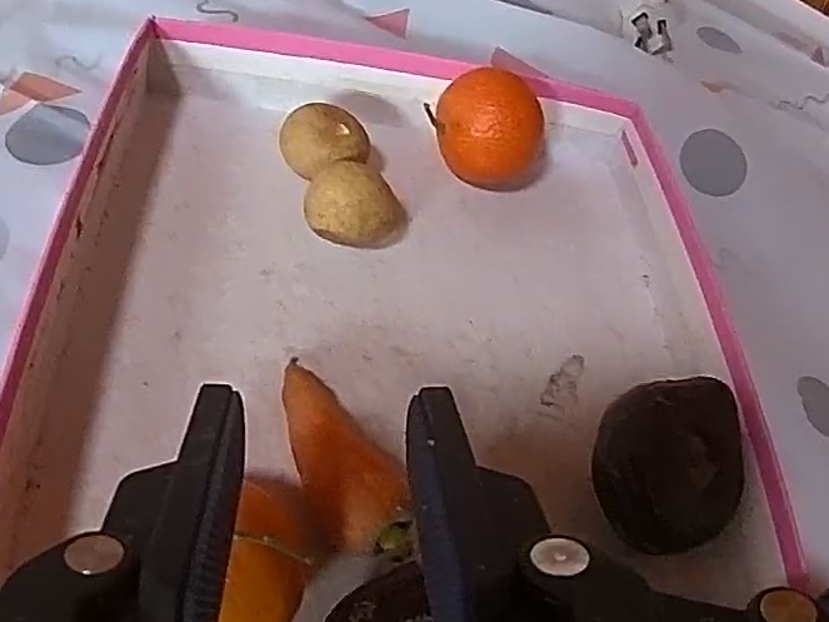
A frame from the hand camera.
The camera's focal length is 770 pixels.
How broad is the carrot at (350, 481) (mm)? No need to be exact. It's about 19 mm across.
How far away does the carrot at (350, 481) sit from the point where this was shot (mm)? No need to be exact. 159 mm.
